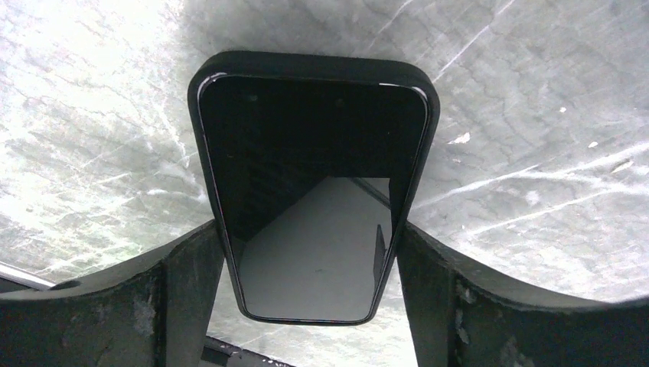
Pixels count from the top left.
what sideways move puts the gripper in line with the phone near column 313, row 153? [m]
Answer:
right 0.003 m
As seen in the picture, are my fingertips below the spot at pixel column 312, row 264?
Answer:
no
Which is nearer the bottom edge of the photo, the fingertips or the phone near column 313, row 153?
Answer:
the fingertips
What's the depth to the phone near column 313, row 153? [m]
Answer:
0.108 m
